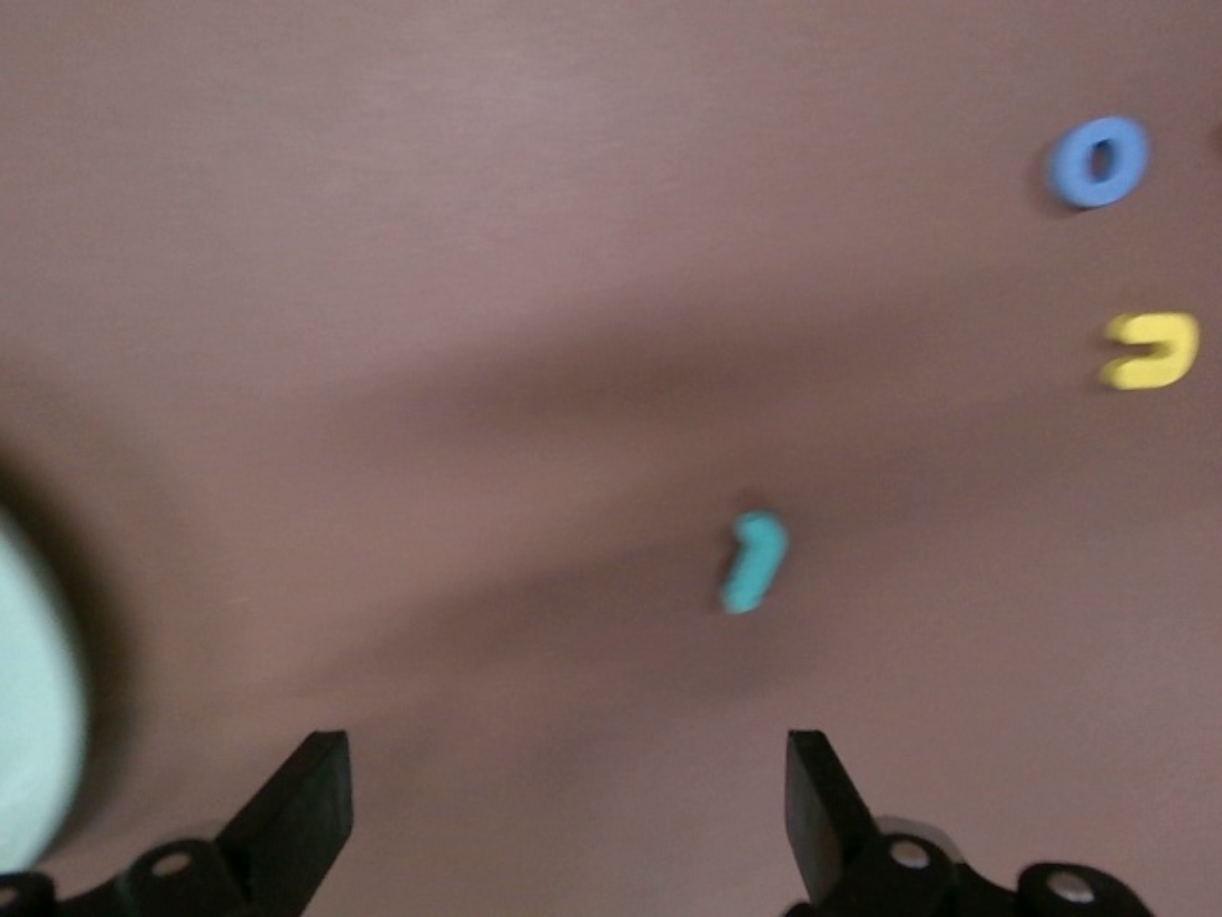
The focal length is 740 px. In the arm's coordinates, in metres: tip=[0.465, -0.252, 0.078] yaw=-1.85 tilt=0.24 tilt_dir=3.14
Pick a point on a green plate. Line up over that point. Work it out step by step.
Green plate: pixel (29, 707)
Going straight down, the gripper lands at: (567, 575)
Error right in the image ≈ -0.170 m
Error up in the image ≈ -0.031 m
Image right, in the arm's axes = (cos(yaw), sin(yaw)) = (cos(-1.85), sin(-1.85)) = (-0.276, -0.961)
Image up, in the arm's axes = (-sin(yaw), cos(yaw)) = (0.961, -0.276)
Move = error right * image right + error up * image up = -0.170 * (-0.276, -0.961) + (-0.031) * (0.961, -0.276) = (0.017, 0.172) m
New position = tip + move = (0.465, -0.252) + (0.017, 0.172) = (0.482, -0.080) m
Distance to move = sqrt(0.017^2 + 0.172^2) = 0.173 m
Lined up before moving (within 0.02 m)? 0.173 >= 0.02, so no
